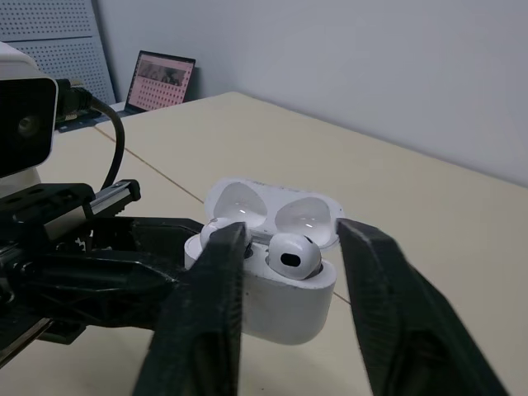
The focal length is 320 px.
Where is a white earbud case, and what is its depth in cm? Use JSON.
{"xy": [285, 309], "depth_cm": 9.6}
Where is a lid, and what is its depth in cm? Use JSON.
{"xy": [272, 209], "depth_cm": 11.3}
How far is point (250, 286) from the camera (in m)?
0.095
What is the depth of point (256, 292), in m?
0.095
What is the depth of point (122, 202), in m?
0.160
